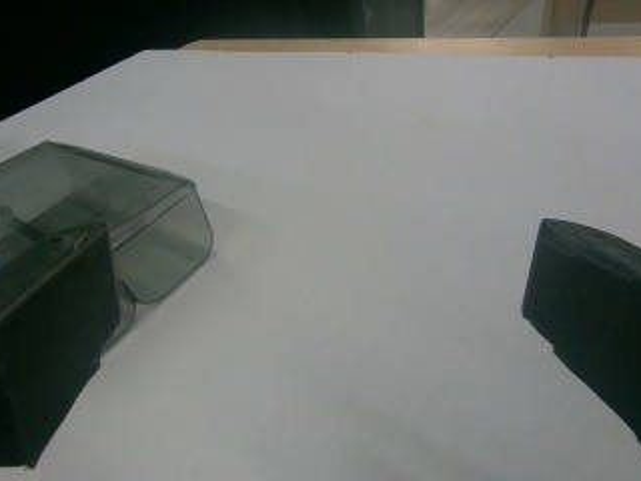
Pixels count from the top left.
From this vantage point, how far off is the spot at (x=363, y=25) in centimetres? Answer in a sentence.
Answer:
The camera sees the spot at (x=363, y=25) at a depth of 162.2 centimeters.
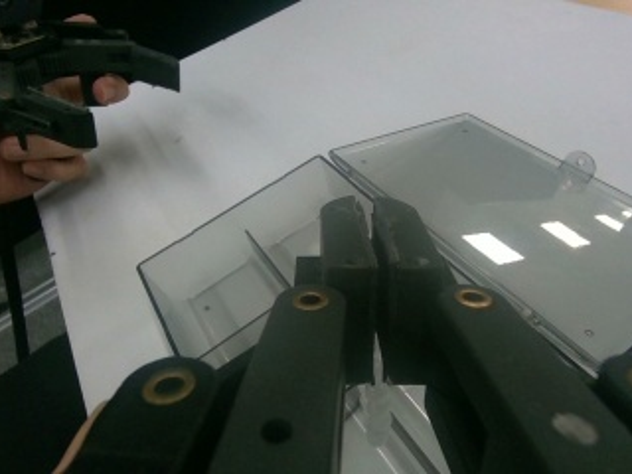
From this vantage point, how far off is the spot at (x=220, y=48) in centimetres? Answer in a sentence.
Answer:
The camera sees the spot at (x=220, y=48) at a depth of 48.9 centimeters.
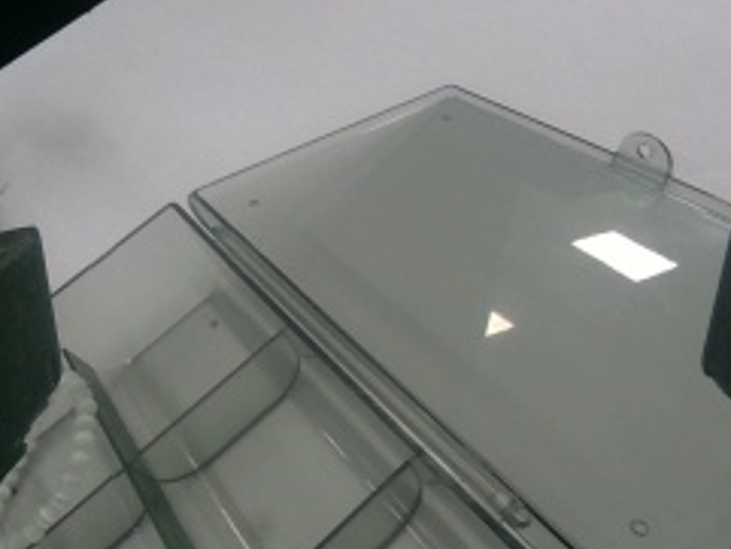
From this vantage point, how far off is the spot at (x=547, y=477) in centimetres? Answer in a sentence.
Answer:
The camera sees the spot at (x=547, y=477) at a depth of 17.6 centimeters.
